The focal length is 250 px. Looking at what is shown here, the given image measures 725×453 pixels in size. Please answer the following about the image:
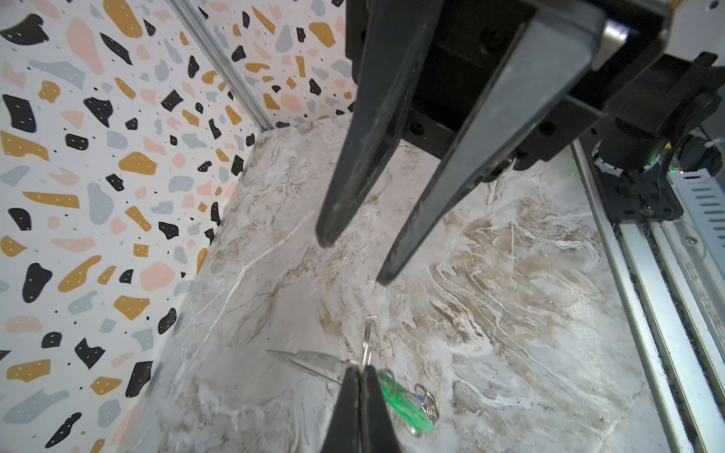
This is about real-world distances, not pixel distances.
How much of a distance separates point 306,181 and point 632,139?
54.0 centimetres

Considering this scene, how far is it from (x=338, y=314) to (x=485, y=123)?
377mm

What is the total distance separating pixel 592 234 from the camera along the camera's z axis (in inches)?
13.65

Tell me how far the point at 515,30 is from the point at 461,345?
334 mm

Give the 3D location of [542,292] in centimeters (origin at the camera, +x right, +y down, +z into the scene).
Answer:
(24.4, 6.6, 33.3)

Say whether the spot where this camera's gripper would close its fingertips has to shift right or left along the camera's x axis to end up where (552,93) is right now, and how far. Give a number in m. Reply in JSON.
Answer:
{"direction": "right", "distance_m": 0.052}

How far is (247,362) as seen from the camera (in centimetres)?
42.2

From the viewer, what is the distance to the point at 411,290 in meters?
0.39

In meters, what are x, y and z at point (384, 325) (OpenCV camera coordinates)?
(0.040, 0.121, 0.380)

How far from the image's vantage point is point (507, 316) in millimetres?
333

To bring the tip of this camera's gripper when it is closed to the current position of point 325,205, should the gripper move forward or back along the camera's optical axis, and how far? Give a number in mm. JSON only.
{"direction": "back", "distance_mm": 20}

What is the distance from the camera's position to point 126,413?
45.4 cm

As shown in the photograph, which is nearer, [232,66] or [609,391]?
[609,391]

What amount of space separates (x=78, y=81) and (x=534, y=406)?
2.579 ft

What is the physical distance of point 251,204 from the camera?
0.61 metres

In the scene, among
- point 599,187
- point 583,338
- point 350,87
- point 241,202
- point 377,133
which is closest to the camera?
point 377,133

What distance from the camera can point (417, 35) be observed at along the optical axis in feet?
0.23

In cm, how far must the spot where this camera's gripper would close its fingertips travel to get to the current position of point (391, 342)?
28.9

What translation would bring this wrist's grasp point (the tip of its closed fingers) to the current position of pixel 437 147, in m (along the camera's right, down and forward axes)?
(0.041, -0.093, 0.031)

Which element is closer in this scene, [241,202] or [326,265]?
[326,265]

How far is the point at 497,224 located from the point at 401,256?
0.38 m

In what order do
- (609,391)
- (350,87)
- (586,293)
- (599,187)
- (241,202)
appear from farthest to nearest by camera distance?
(350,87) > (241,202) > (599,187) > (586,293) > (609,391)

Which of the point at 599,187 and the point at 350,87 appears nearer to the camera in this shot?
the point at 599,187

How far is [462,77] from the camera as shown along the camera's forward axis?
0.10 m

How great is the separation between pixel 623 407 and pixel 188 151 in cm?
81.4

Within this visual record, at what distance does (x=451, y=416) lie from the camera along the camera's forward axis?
0.30m

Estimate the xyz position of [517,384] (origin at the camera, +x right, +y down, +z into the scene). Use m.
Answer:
(0.189, 0.160, 0.297)
